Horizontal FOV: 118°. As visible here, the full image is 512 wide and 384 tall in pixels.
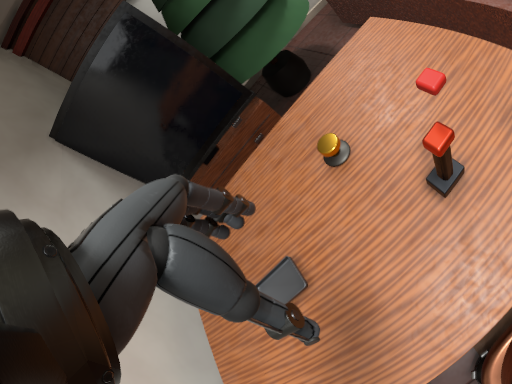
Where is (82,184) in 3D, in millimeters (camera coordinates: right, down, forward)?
(-988, -43, 1179)

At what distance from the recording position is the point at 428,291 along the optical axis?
1.277 feet

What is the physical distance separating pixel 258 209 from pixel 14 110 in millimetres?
1766

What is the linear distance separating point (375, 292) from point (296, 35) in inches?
123.98

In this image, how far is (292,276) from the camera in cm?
63.9

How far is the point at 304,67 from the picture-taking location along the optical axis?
81.62 inches

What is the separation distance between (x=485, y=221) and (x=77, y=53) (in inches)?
126.04

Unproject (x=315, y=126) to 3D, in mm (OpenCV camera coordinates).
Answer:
(199, -219, 797)

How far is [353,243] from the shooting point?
1.829 ft

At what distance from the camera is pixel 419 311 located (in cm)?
38.5

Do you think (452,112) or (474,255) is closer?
(474,255)

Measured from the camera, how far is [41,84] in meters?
1.52

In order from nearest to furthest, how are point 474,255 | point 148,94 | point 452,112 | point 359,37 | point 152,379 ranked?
point 474,255 < point 452,112 < point 152,379 < point 359,37 < point 148,94

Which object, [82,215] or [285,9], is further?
[285,9]

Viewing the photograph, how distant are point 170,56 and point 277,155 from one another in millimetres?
976

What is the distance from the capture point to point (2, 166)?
0.76 metres

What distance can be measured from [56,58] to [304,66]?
2617 mm

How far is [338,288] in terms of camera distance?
0.54 meters

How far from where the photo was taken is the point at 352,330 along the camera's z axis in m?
0.47

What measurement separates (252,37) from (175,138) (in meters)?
0.88

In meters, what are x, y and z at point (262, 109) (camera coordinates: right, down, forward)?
(0.046, -0.581, 1.689)

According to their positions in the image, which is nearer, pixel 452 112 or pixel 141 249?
pixel 141 249

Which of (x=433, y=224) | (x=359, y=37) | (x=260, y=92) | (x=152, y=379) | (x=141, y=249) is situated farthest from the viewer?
(x=260, y=92)
